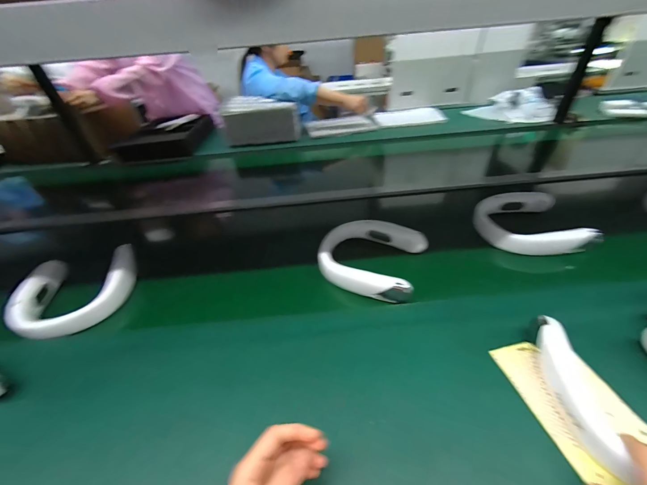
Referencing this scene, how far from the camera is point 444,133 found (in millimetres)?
1250

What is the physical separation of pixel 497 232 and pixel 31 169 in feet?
5.64

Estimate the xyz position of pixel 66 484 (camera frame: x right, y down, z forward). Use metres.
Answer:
(-0.377, 0.355, 0.400)

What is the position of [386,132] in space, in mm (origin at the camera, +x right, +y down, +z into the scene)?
(284, -497, 1236)

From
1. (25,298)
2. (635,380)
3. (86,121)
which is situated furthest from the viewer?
(86,121)

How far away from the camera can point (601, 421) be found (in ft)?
1.04

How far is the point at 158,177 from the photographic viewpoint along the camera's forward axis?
51.73 inches

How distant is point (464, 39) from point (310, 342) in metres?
1.63

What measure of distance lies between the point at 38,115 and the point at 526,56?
9.928 feet

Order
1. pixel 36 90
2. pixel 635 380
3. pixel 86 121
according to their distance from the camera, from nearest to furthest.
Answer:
pixel 635 380, pixel 86 121, pixel 36 90

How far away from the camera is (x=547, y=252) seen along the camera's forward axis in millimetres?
578

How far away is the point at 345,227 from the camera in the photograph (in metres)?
0.63

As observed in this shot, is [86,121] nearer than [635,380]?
No

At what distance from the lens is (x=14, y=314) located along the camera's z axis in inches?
19.60

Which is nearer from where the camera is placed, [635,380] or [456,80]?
[635,380]

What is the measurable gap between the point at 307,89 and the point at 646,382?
52.24 inches

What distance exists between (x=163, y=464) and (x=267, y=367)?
22.2 centimetres

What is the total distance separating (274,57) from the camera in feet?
4.80

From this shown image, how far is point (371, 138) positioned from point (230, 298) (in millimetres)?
987

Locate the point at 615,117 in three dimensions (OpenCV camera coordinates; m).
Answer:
(1.393, -0.596, 1.301)

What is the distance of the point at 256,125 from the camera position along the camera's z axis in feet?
3.85

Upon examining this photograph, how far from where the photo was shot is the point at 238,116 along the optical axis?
3.758 feet

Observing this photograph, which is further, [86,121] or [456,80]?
[456,80]
